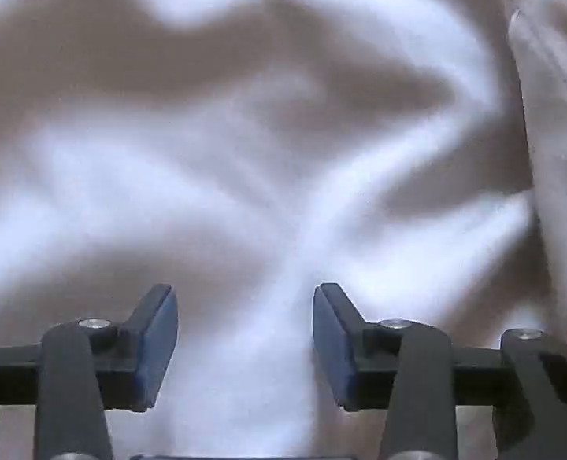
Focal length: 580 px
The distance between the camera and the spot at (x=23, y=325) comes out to 180 mm.
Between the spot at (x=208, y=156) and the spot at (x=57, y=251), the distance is 65 mm.
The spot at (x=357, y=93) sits 238 mm from the camera.
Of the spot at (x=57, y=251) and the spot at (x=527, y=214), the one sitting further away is the spot at (x=527, y=214).
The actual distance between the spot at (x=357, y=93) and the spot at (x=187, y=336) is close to 121 mm.
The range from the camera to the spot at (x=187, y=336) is 189 mm.
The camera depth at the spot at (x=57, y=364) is 84 mm.
